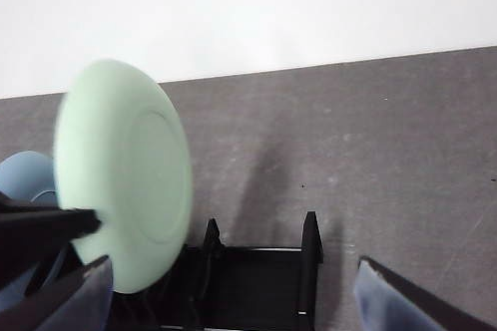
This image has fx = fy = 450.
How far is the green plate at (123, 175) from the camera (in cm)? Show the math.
Real size ≈ 19.8 cm
Opposite edges: (108, 59), (137, 291)
Size in pixels = sqrt((137 - 108)^2 + (291 - 59)^2) = 234 px
Depth = focal length * real size / size in pixels = 450 * 19.8 / 234 = 38.1 cm
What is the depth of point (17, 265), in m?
0.321
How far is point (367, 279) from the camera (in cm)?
12.1
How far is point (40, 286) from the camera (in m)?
0.511
